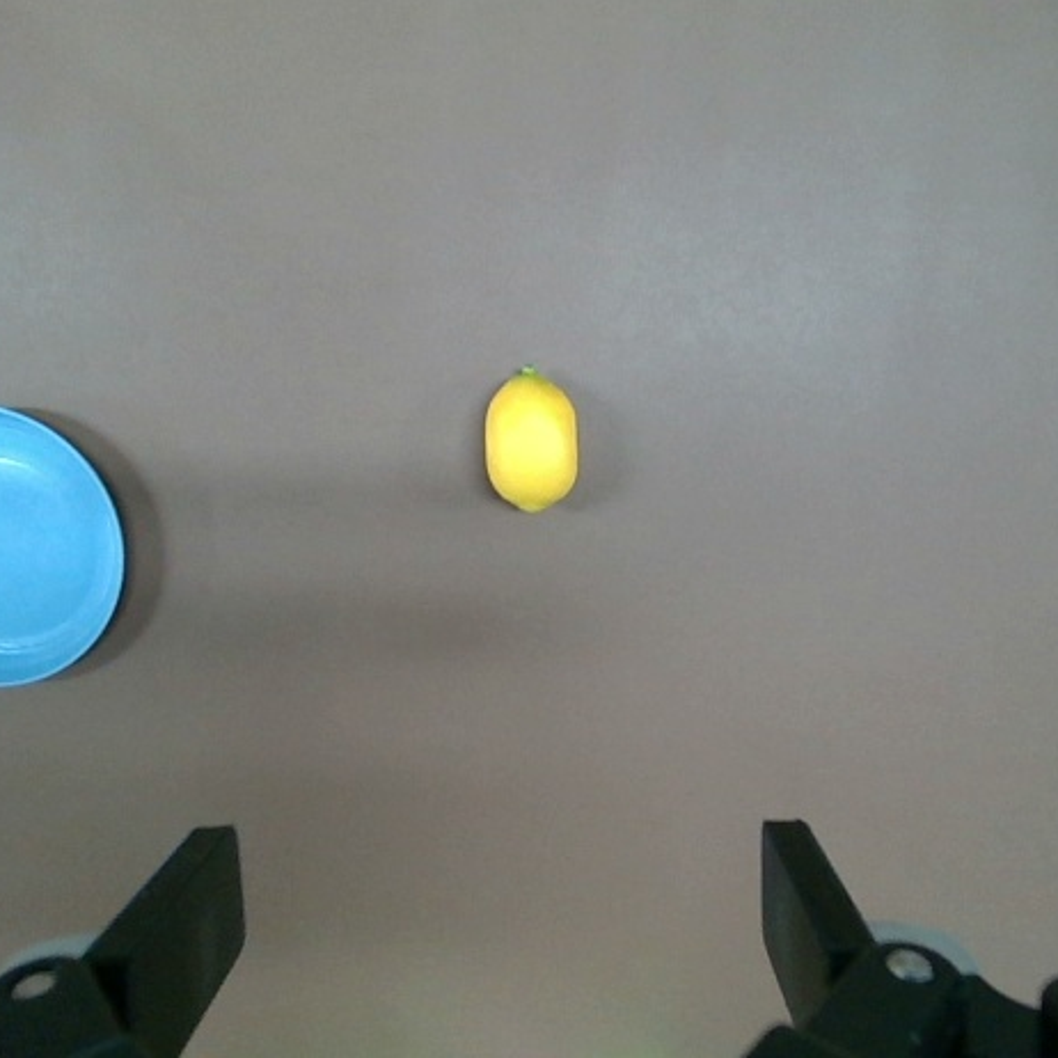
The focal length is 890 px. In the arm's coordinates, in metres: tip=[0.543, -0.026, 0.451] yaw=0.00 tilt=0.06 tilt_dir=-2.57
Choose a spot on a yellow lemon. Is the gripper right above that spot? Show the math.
Yellow lemon: pixel (527, 417)
Spot straight below the gripper: (571, 501)
Gap right in the picture ≈ -0.024 m
Gap up in the picture ≈ 0.060 m
Picture right, in the arm's axes = (cos(yaw), sin(yaw)) = (cos(0.00), sin(0.00)) = (1.000, 0.000)
Picture up, in the arm's axes = (-sin(yaw), cos(yaw)) = (0.000, 1.000)
Move = gap right × picture right + gap up × picture up = -0.024 × (1.000, 0.000) + 0.060 × (0.000, 1.000) = (-0.024, 0.060) m
Target = tip + move = (0.543, -0.026) + (-0.024, 0.060) = (0.519, 0.034) m
Distance to move = √((-0.024)² + 0.060²) = 0.065 m
Lined up (within 0.02 m)? 0.065 ≥ 0.02, so no
